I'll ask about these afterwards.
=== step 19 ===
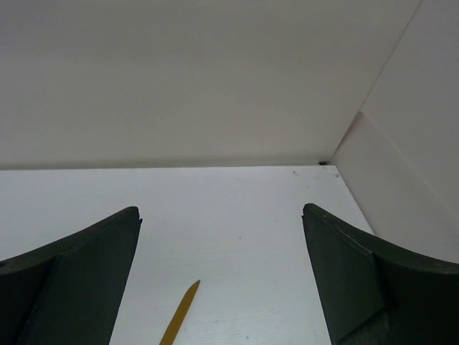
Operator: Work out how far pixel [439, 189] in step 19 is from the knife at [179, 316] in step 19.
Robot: 418 mm
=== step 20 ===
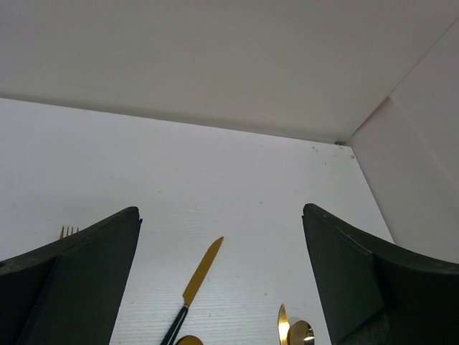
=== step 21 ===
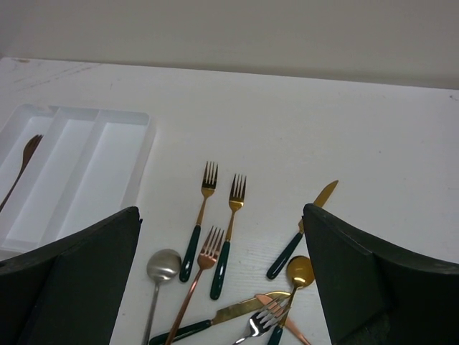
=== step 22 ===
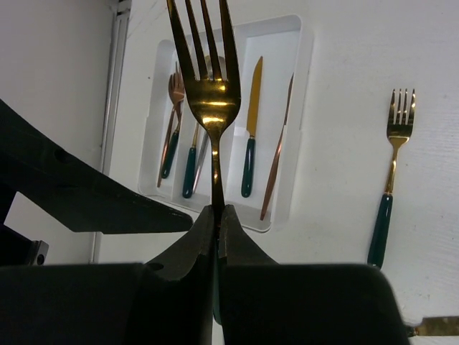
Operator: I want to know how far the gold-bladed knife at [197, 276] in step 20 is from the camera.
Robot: 388 mm
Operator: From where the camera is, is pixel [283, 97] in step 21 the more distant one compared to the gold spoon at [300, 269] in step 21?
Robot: yes
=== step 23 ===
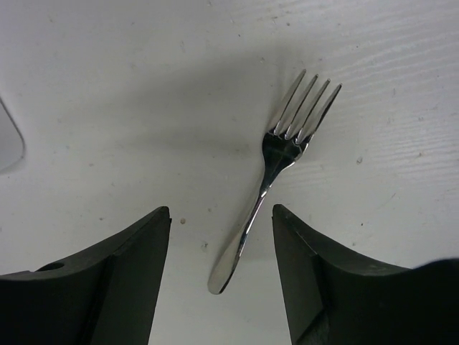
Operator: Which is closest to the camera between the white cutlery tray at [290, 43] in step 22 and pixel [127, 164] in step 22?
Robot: the white cutlery tray at [290, 43] in step 22
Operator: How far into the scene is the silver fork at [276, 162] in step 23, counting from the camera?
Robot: 179 mm
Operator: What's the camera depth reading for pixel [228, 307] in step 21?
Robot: 379 mm
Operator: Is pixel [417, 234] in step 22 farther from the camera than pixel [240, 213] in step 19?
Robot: no
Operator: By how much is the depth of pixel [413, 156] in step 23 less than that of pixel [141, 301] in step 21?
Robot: 224 mm
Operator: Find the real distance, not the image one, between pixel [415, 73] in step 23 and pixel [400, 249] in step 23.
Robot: 117 mm
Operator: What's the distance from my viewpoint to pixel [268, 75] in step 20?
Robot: 496 mm
